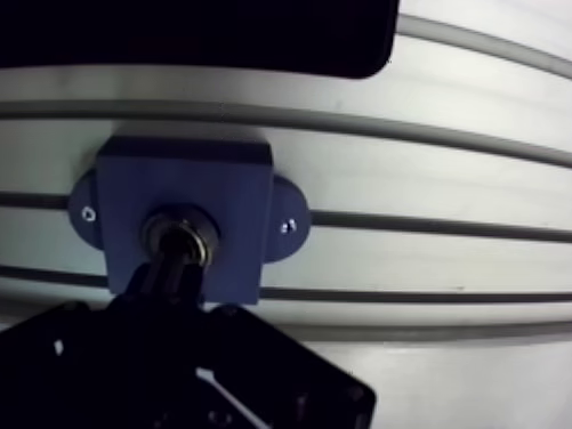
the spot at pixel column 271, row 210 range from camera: 20.5 centimeters.
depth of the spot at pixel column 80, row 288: 23.0 centimeters.
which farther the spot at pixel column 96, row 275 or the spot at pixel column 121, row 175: The spot at pixel column 96, row 275.
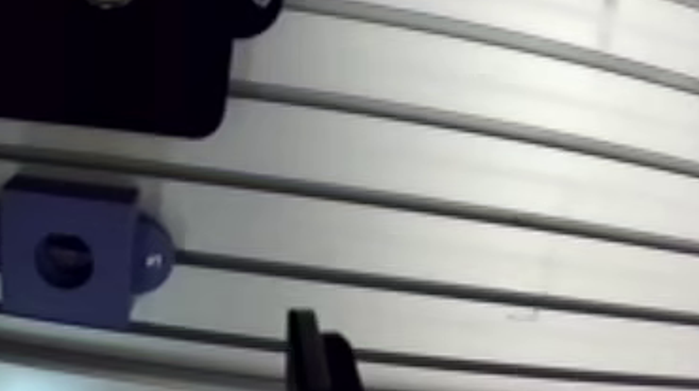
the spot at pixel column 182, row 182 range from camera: 39.1 centimeters.
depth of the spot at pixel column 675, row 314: 45.8 centimeters.
